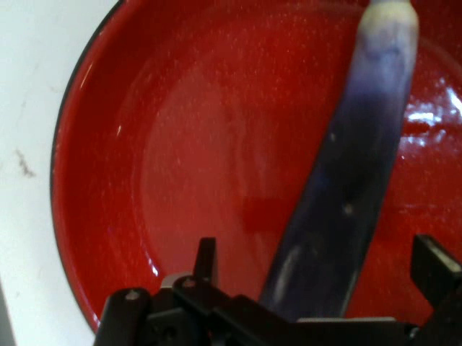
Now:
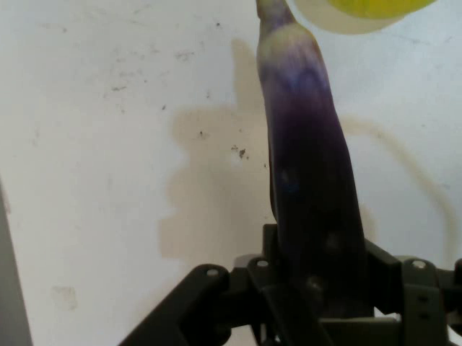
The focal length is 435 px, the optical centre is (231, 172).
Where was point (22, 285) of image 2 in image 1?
out of view
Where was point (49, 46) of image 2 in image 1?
out of view
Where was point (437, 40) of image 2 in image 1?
out of view
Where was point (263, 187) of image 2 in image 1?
out of view
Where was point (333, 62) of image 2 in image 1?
out of view
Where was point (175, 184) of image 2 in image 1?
out of view
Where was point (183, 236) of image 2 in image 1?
out of view
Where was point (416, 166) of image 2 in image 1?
out of view
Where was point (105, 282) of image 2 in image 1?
out of view
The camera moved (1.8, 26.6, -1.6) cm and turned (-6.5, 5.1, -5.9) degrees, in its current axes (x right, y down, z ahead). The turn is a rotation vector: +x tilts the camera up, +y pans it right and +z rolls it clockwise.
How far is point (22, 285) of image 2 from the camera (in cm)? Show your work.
In image 1: out of view, so can't triangulate
Depth ~ 35.2 cm
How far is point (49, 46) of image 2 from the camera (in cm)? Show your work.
In image 1: out of view, so can't triangulate
Depth ~ 31.1 cm
